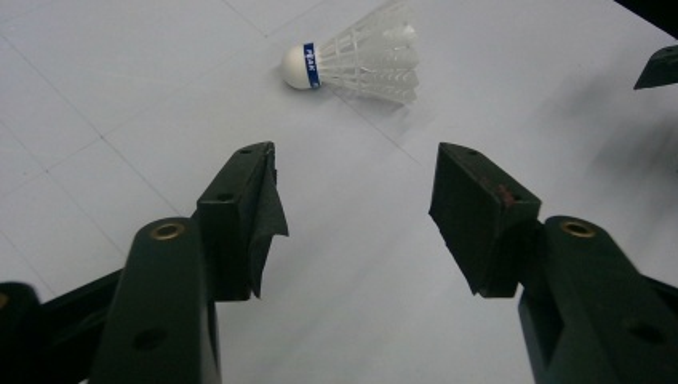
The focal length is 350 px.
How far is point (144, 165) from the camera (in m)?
0.185
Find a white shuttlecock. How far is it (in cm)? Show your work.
Position in the image: (365, 60)
Edge pixels: (288, 51), (414, 51)
Span in the image = 414 − 288 = 126 px
Real span ≈ 7.3 cm
Depth = focal length × real span ÷ span in the image = 350 × 7.3 ÷ 126 = 20.3 cm
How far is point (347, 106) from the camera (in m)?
0.223
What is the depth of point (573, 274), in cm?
6.3
